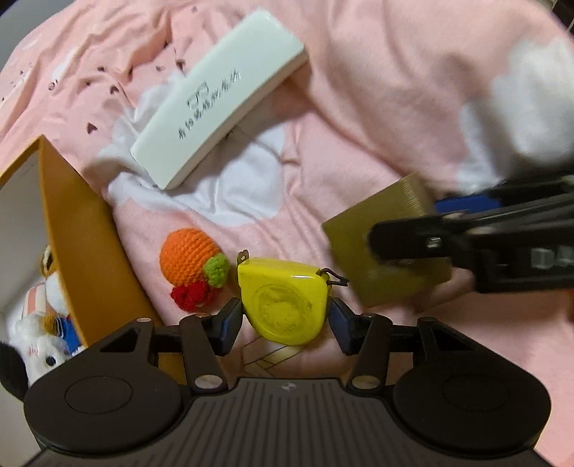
Depth reading at the surface at (309, 281), in millimetres? Tell me briefly. The camera is 126 mm from the surface at (309, 281).
From where this photo was taken, how far away is the surface at (350, 70), in millimetres? Tell me briefly. It's 144 mm away.
In the actual world, the surface at (366, 79) is how far from the surface at (116, 109), in millimetres? Tell me briefly. approx 215 mm
